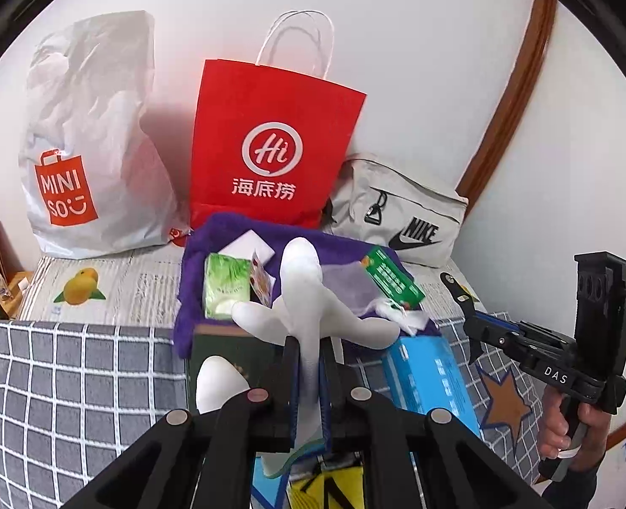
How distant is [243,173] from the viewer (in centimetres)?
36.1

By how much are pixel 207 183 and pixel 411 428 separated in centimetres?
38.6

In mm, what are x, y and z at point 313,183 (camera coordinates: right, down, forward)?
(2, -114, 403)

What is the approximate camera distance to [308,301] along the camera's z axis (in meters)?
0.110

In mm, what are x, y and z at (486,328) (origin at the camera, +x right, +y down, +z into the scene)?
(149, 59, 179)

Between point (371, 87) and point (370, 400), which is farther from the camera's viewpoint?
point (371, 87)

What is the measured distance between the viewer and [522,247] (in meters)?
0.541

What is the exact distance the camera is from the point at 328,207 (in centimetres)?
49.1

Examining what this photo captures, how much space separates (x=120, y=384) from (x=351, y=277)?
0.360 meters

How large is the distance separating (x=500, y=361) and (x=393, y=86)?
60.6cm

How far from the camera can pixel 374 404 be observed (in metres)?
0.070

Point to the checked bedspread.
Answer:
(69, 364)

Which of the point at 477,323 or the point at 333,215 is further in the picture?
the point at 333,215

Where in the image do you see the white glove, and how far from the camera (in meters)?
[310, 305], 0.109 meters

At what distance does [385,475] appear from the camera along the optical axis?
4.3 cm

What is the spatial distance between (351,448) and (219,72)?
0.369 metres

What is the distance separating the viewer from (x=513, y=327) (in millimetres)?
175

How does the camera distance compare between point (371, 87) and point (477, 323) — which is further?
point (371, 87)

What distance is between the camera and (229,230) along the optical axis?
39.0cm
